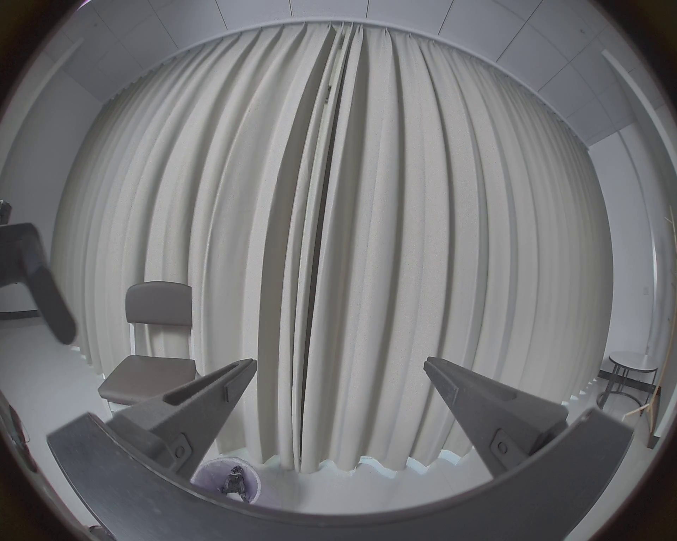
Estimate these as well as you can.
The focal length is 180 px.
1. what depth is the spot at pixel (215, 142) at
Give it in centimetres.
64.5 centimetres
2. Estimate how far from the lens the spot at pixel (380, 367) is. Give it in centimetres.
63.6 centimetres
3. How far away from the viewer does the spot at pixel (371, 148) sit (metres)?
0.645 metres
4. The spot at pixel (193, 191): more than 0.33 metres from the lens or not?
Yes
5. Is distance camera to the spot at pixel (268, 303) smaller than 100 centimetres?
Yes
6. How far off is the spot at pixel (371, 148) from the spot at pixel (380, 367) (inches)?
34.0 inches
